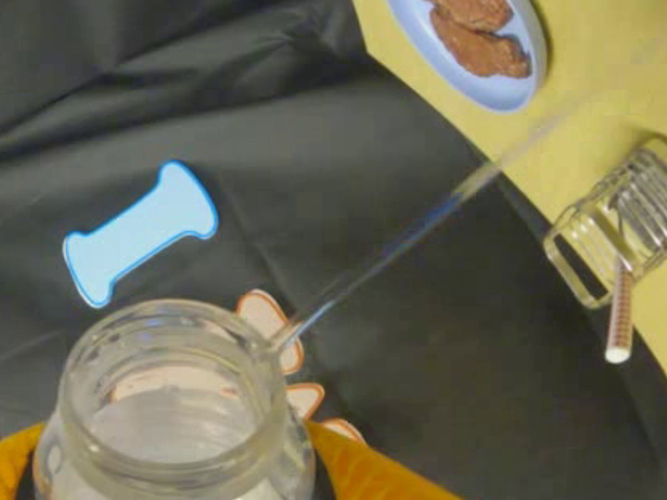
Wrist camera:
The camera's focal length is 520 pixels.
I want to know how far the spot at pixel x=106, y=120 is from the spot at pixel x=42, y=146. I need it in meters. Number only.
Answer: 0.192
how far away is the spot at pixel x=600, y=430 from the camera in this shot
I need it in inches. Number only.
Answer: 21.8
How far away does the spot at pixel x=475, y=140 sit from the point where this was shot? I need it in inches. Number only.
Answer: 26.4
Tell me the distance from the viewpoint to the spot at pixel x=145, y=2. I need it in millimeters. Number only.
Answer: 985
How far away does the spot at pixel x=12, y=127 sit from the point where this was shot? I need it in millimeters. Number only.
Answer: 1125
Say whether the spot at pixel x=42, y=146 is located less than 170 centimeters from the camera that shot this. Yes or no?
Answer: yes
